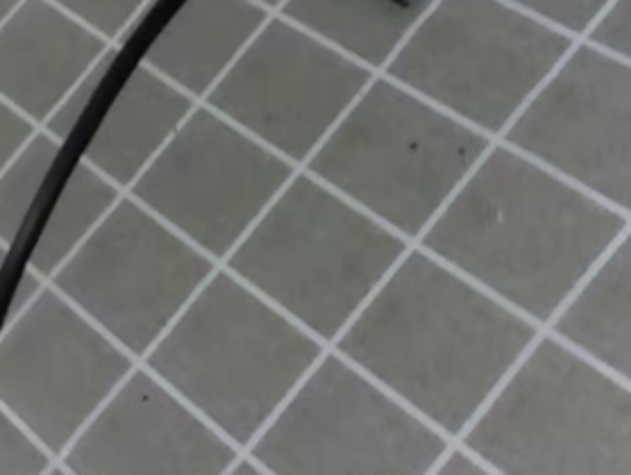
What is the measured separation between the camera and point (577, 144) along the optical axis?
1.256ft

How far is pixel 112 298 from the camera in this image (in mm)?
411

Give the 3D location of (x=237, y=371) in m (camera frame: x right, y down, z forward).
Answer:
(-0.022, 0.038, 0.391)

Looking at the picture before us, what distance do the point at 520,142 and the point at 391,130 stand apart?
39mm

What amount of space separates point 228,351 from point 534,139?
104 millimetres

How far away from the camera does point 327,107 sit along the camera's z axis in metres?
0.418

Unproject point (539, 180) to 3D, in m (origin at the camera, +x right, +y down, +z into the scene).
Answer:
(0.060, -0.015, 0.382)

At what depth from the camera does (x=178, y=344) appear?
39.9 centimetres

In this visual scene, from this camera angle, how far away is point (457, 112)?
40.2cm

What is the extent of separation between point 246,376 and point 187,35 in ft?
0.390

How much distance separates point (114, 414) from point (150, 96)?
105 millimetres

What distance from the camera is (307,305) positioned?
0.391 meters

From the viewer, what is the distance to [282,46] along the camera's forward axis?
0.432 meters

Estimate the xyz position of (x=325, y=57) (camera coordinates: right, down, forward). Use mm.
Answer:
(3, -55, 425)

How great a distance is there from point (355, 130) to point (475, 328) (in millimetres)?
75

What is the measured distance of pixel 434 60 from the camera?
413 mm

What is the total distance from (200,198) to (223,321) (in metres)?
0.042

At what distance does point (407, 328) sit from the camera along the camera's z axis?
1.240ft
